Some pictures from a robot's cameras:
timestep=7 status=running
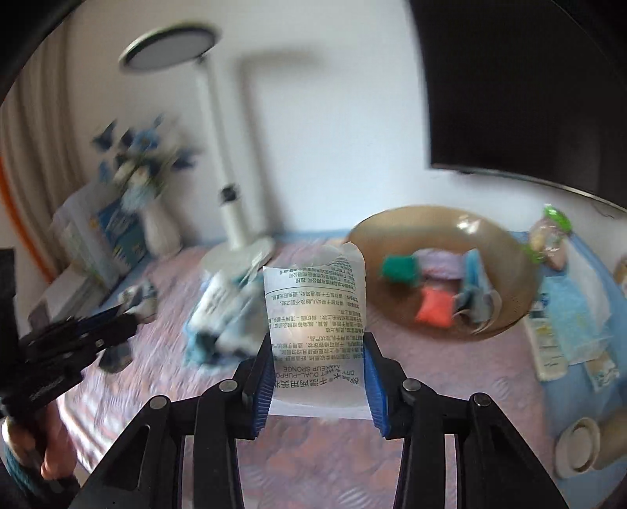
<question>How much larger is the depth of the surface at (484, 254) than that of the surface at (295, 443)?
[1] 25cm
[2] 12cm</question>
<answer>[2] 12cm</answer>
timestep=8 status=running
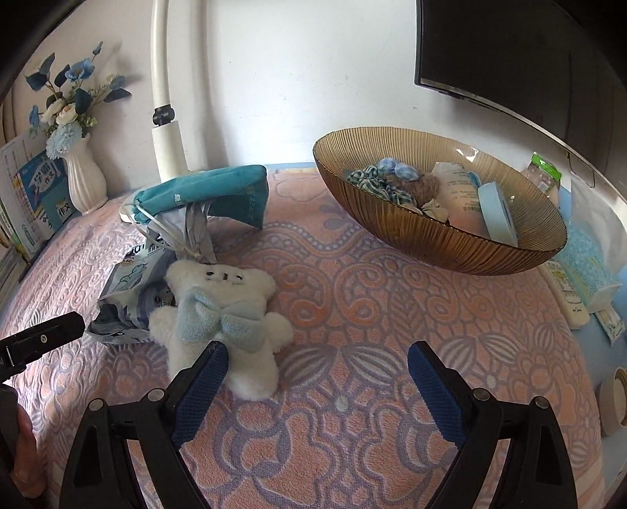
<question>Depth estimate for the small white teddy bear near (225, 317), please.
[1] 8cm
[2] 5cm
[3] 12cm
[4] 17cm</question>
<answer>[3] 12cm</answer>
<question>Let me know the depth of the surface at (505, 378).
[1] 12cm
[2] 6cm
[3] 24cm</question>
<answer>[1] 12cm</answer>
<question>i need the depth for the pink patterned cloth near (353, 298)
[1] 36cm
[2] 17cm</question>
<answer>[2] 17cm</answer>
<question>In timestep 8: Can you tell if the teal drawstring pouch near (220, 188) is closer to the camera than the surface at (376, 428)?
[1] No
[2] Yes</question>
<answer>[1] No</answer>
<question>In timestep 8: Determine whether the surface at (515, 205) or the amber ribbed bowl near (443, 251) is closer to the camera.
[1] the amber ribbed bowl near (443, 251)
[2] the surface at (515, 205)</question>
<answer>[1] the amber ribbed bowl near (443, 251)</answer>
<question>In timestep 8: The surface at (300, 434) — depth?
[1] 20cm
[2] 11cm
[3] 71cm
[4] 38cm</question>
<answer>[2] 11cm</answer>
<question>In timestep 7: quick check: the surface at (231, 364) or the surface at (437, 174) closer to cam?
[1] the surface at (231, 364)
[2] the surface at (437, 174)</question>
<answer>[1] the surface at (231, 364)</answer>
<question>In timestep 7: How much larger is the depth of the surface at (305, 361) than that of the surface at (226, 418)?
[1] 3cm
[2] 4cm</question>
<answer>[2] 4cm</answer>
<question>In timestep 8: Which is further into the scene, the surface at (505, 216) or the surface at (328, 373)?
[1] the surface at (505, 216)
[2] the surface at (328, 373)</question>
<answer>[1] the surface at (505, 216)</answer>
